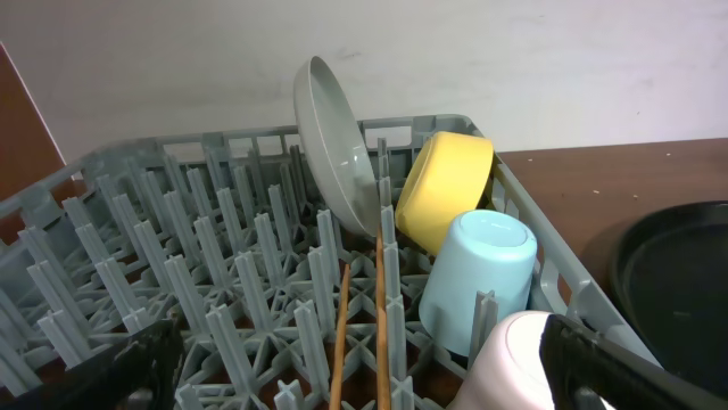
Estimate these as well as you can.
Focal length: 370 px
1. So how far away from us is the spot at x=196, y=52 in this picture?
548 millimeters
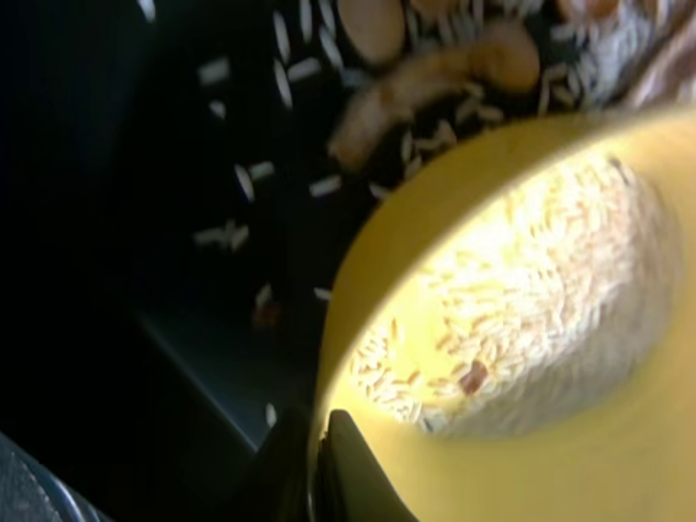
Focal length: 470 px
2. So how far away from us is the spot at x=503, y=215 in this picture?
117 millimeters
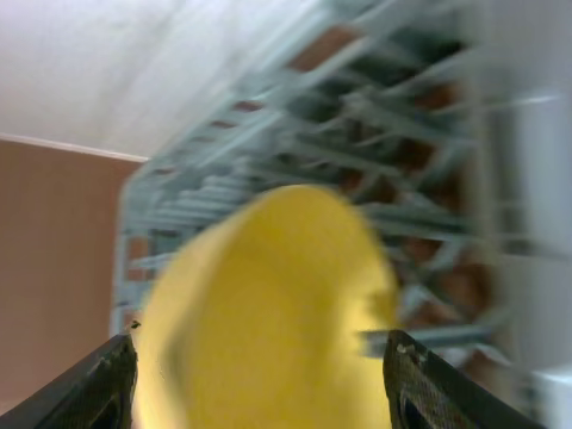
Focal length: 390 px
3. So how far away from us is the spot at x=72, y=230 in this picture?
637 millimeters
